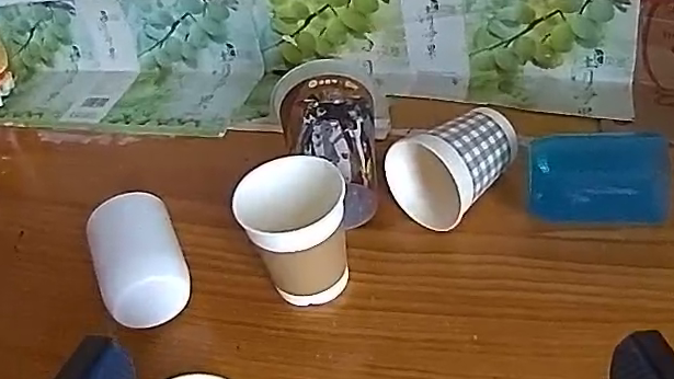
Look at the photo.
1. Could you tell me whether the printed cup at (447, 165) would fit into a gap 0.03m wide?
No.
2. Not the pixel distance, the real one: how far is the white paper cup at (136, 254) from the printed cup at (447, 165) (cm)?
21.9cm.
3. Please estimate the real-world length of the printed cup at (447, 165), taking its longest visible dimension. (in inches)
4.0in.
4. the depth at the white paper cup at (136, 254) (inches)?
17.1in.
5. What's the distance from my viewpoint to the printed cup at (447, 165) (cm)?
45.4cm.
